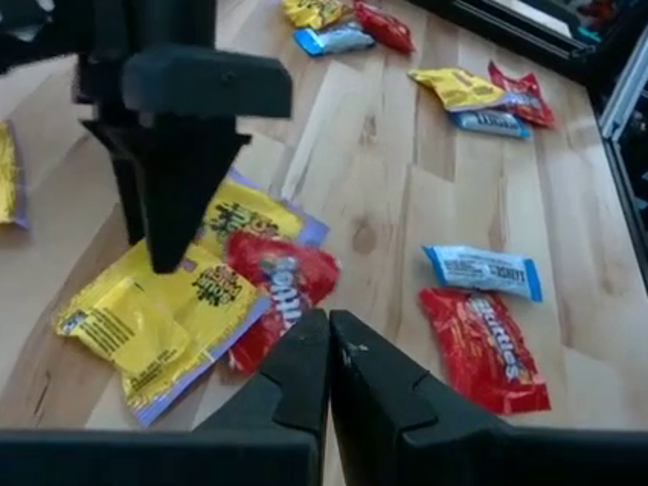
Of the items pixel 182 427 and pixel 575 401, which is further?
pixel 575 401

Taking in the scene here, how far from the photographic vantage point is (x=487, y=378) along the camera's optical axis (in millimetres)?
300

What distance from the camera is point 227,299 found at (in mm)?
249

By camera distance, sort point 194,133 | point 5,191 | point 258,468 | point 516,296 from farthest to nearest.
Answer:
point 516,296, point 5,191, point 194,133, point 258,468

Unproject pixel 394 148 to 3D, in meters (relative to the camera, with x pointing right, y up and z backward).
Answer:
(0.058, 0.079, -0.420)

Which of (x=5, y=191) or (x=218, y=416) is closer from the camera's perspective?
(x=218, y=416)

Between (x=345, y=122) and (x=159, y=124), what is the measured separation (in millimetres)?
246

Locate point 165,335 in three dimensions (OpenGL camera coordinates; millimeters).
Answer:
(-75, -44, -228)

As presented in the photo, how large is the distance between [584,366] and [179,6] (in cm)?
33.5

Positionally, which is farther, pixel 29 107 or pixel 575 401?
pixel 575 401

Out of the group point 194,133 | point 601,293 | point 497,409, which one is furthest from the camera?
point 601,293

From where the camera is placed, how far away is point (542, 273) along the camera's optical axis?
39.3 cm

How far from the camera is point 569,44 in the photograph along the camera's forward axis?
2.154 ft

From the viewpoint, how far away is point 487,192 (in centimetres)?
43.2

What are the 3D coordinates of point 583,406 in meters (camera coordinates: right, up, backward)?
(0.166, -0.105, -0.327)

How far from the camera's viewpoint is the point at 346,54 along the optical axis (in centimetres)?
48.3

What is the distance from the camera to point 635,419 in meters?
0.337

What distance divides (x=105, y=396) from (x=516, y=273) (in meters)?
0.277

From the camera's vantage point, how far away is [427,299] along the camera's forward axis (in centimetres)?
32.4

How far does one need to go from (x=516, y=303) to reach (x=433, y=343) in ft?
0.284

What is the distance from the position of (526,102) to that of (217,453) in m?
0.565

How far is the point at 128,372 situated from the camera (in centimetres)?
21.5

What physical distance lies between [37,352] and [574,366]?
33.0 centimetres
